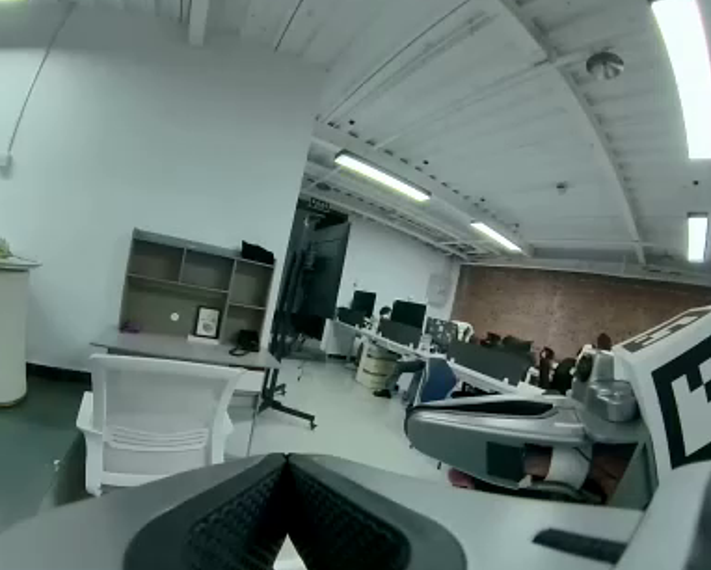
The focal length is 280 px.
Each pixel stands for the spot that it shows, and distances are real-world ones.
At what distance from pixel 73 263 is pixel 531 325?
21.166 feet

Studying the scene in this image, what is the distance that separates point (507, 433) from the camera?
0.416 ft

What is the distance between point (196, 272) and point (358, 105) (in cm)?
208.5

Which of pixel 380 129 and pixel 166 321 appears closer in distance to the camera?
pixel 166 321

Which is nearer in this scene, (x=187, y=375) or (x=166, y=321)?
(x=187, y=375)

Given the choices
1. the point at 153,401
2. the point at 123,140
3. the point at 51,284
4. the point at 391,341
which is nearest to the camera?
the point at 153,401

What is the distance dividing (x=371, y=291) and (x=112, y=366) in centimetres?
436.9

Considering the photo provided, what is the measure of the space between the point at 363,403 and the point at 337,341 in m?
2.033

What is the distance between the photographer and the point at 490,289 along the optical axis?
586.4 centimetres

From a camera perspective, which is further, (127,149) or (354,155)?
(354,155)

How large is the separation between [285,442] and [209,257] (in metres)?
1.427

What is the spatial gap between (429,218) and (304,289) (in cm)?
313.2

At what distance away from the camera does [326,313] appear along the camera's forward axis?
78.38 inches

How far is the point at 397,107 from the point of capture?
2392 mm

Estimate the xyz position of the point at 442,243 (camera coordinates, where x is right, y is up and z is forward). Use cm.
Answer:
(165.5, 80.3, 544.4)

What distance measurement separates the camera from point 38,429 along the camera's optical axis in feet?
2.079

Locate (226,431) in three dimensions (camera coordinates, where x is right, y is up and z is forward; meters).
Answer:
(-0.471, -0.553, 0.886)

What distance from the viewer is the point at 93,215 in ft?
3.810

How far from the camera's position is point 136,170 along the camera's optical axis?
1.286 metres

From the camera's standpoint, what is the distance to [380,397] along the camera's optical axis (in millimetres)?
3505

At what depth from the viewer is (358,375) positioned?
4.055m

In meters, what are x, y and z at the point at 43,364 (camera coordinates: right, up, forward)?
(-1.836, -0.435, 0.984)

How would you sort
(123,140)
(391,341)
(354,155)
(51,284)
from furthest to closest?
(391,341)
(354,155)
(123,140)
(51,284)
